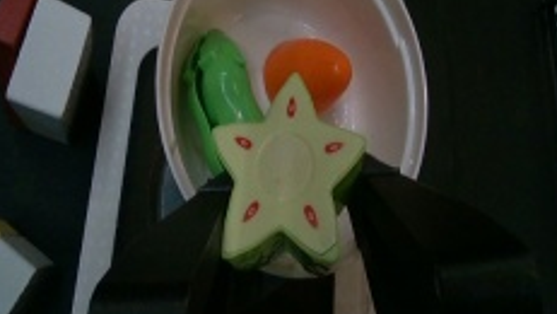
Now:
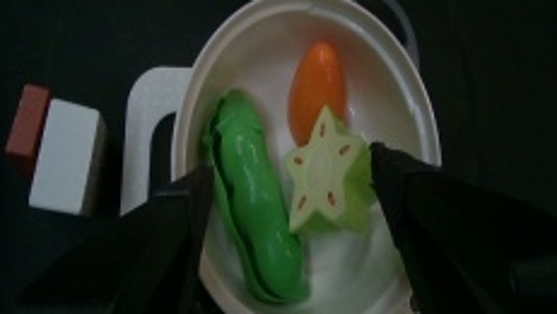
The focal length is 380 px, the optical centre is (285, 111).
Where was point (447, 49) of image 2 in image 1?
[432, 43]
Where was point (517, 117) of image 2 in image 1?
[491, 118]
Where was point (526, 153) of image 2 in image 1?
[497, 153]
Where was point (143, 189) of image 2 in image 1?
[126, 117]
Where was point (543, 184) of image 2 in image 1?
[510, 185]
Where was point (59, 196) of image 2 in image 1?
[40, 95]
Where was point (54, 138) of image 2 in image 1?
[40, 33]
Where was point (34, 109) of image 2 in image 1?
out of view
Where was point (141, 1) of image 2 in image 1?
out of view
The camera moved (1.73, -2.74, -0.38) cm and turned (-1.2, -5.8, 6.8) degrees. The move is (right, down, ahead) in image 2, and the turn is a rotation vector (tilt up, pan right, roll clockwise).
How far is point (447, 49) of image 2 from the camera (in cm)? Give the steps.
Match in image 1: (432, 43)
Lens distortion: small, but non-square pixels can throw off triangulation
Estimated depth ≈ 30.0 cm
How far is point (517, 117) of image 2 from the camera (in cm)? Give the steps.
Match in image 1: (491, 118)
Lens distortion: small
With the camera's turn undone = (491, 118) rotated by (1.2, 5.8, -6.8) degrees = (543, 82)
Parallax in y = 82 − 117 = -35 px
Pixels from centre = 82 − 111 = -29 px
Depth = (focal length × move down − pixels from centre × move ahead) ÷ parallax = (380 × (-2.74) − (-29) × (-0.38)) ÷ (-35) = (-1041.2 − 11.02) ÷ (-35) = -1052.22 ÷ (-35) = 30.1 cm
